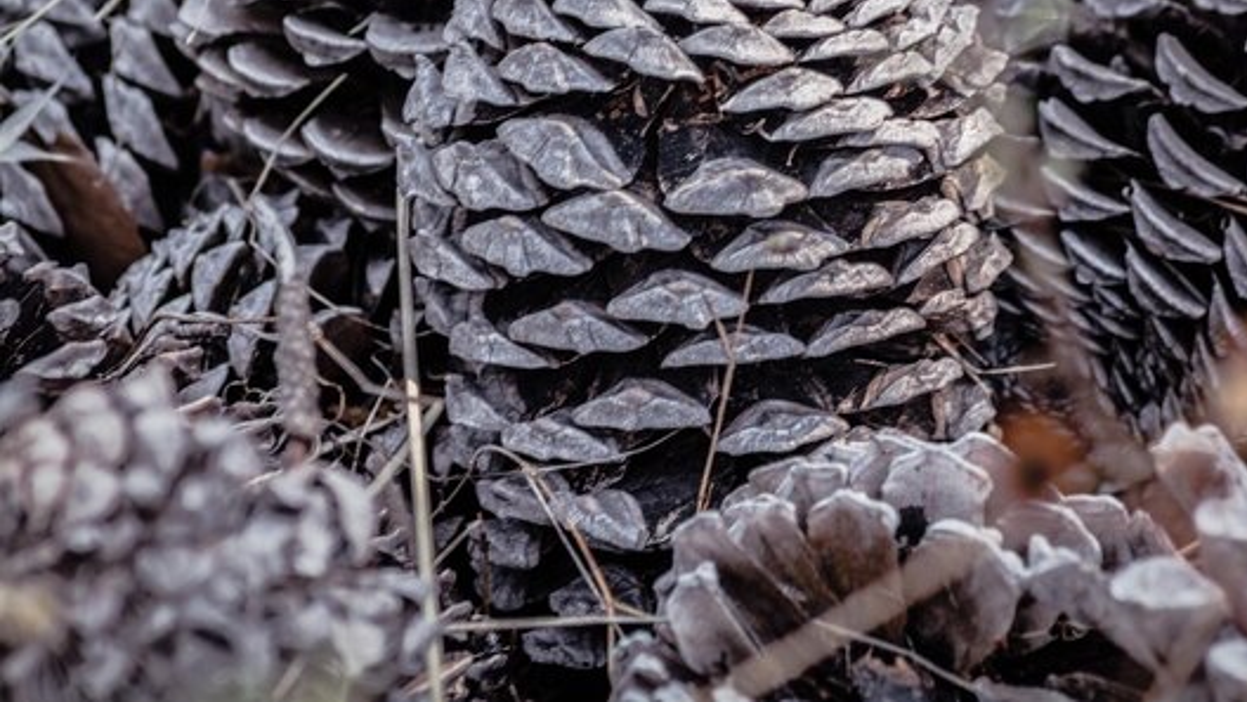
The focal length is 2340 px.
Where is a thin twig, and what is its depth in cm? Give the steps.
Position in the image: (721, 398)
Edge pixels: (700, 511), (749, 273)
Size in the image = √((749 - 700)² + (511 - 273)²) = 243 px
True size ≈ 3.1 cm
Distance from the camera = focal length · true size / size in the image = 2340 · 3.1 / 243 = 29.9 cm
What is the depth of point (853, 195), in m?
0.30
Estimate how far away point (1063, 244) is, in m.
0.34
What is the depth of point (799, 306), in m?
0.30
